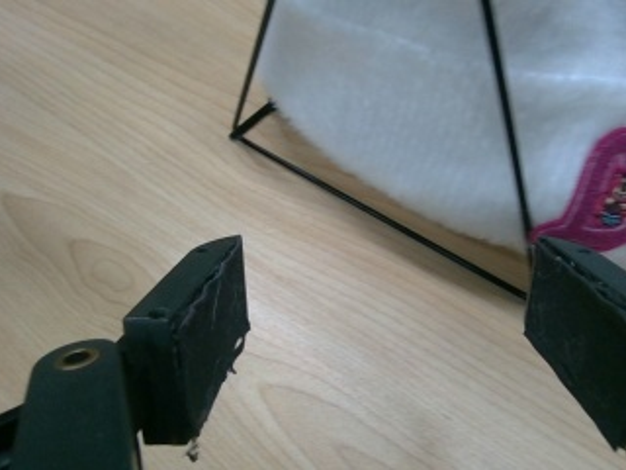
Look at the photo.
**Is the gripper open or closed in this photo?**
Open

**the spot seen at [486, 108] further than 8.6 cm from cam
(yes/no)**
Yes.

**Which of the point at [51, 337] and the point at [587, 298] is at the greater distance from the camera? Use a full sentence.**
Looking at the point at [51, 337] and the point at [587, 298], the one further back is the point at [51, 337].

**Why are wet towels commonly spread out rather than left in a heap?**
So that they dry faster

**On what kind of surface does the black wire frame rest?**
A light wood-grain surface

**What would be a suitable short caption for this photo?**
Gripper near fluffy fabric and a wire frame

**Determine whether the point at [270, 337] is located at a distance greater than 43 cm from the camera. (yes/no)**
No.

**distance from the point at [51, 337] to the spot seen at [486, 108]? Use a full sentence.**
Measured point to point, the point at [51, 337] and the spot seen at [486, 108] are 20.5 cm apart.

